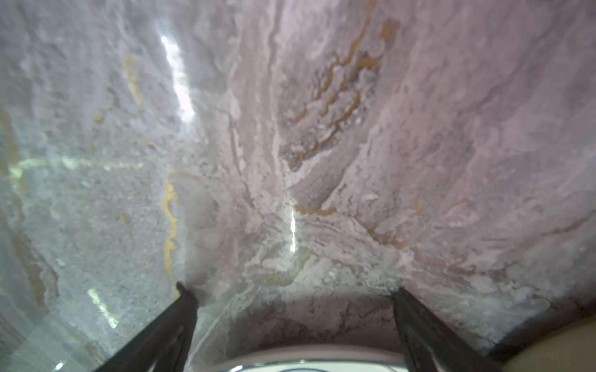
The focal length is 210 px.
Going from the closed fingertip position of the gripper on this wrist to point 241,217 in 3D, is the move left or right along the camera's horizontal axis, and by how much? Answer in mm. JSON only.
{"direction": "left", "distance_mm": 18}

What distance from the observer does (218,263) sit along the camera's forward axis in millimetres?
84

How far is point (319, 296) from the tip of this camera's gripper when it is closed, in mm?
12

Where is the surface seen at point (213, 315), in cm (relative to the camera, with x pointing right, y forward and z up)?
(-4.0, 10.2, -6.1)

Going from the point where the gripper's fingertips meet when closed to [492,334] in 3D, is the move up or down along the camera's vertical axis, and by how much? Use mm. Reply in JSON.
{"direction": "down", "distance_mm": 26}

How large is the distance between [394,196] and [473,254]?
0.152 ft

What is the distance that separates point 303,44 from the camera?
0.047 metres

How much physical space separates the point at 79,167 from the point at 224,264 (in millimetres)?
55

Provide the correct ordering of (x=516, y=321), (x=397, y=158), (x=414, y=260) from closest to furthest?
(x=397, y=158)
(x=414, y=260)
(x=516, y=321)

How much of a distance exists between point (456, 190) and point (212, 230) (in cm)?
8.3

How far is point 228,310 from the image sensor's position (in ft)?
0.329

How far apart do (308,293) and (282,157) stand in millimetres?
63

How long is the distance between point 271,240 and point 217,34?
6.0 cm

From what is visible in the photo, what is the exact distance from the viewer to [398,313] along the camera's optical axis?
91 millimetres

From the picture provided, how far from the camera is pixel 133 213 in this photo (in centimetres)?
7.1

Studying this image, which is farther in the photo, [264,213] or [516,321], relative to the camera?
[516,321]

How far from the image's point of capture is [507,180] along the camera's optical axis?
0.065m

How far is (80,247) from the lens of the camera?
0.079 m

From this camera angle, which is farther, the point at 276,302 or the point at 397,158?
the point at 276,302

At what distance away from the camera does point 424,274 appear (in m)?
0.088

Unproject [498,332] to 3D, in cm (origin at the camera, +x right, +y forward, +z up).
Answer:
(10.9, 11.2, -7.5)

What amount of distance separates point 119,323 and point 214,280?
0.064 metres

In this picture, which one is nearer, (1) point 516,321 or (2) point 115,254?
(2) point 115,254

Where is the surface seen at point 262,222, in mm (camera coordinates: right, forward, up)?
(-12, 73, -13)

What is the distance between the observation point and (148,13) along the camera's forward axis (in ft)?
0.146

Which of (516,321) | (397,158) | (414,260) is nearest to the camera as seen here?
(397,158)

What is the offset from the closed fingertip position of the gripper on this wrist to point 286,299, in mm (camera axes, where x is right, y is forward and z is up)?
(-3, 2, 1)
